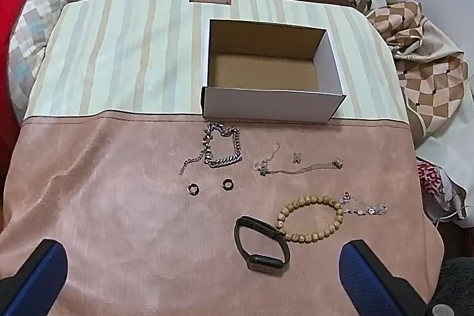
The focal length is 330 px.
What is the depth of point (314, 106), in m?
0.406
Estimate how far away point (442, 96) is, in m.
0.732
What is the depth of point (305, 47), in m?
0.465
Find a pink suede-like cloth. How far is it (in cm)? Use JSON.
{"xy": [160, 288], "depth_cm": 34.3}
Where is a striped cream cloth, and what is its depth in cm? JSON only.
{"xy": [131, 55], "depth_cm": 48.1}
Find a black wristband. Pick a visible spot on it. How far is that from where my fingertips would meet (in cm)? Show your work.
Where the fingertips would meet: at (201, 231), depth ≈ 13.1 cm
Black wristband: at (256, 262), depth ≈ 35.3 cm
Ahead = object depth - fingertip depth = 35.3 - 13.1 = 22.2 cm
Right of the fingertips ≈ 6.2 cm
Down from the fingertips ≈ 9.7 cm
Total distance = sqrt(ahead^2 + right^2 + down^2) = sqrt(22.2^2 + 6.2^2 + 9.7^2) = 25.0 cm
